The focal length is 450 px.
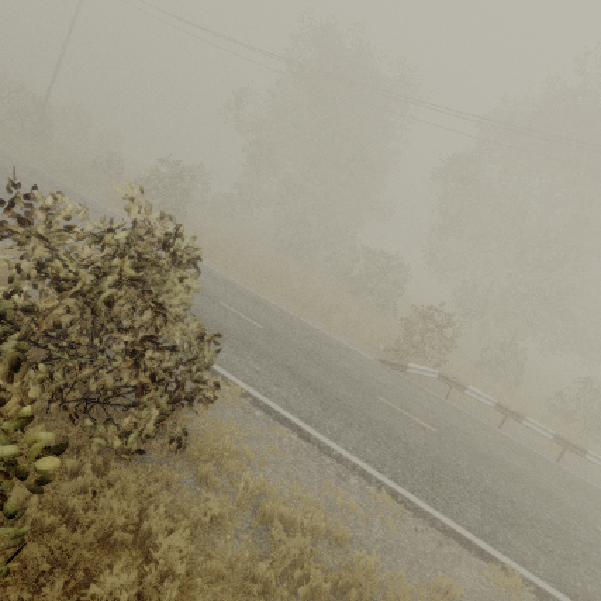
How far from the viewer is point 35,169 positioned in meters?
22.9

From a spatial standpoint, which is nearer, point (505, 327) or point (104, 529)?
point (104, 529)

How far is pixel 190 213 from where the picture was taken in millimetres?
30334

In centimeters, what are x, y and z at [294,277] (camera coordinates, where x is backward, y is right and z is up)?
(-2398, -27, 125)

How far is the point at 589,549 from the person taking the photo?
959 cm

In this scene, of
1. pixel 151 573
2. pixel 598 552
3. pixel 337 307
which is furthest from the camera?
pixel 337 307

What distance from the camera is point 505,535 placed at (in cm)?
888

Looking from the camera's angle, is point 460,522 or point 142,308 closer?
point 142,308

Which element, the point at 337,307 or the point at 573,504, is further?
the point at 337,307

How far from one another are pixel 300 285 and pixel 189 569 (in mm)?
18434

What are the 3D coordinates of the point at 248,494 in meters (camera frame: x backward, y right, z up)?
(-7.14, -0.79, -2.98)

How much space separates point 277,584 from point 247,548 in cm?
62

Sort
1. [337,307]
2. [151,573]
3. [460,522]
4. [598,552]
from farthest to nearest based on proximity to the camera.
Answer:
1. [337,307]
2. [598,552]
3. [460,522]
4. [151,573]

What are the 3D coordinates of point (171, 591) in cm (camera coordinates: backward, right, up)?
(-494, -136, -305)

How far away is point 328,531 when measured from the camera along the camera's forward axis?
7.24 meters

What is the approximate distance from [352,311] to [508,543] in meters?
15.2

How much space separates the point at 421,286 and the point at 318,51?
1191 inches

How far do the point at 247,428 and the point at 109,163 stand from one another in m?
26.9

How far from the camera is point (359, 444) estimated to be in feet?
32.5

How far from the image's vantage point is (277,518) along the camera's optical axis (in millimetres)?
6918

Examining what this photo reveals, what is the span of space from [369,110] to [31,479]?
30500 millimetres

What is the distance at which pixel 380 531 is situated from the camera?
7.77 metres

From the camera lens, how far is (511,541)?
346 inches
